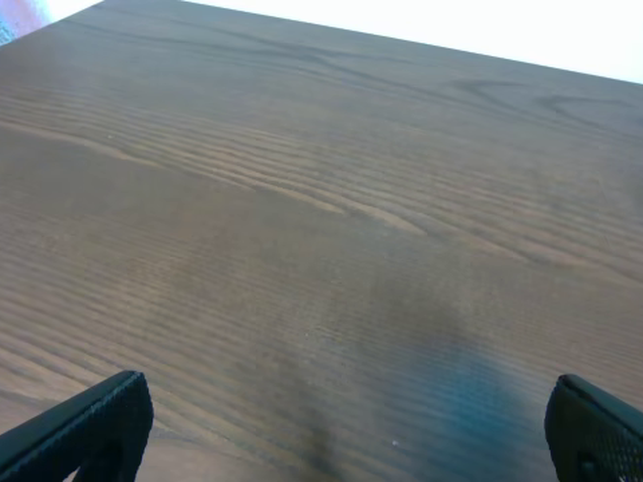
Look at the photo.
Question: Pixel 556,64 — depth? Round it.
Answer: About 21in.

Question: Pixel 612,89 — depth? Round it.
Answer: About 19in.

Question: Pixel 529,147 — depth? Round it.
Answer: About 16in.

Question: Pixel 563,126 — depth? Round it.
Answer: About 17in.

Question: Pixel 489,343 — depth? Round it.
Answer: About 10in.

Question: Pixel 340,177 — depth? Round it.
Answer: About 14in.

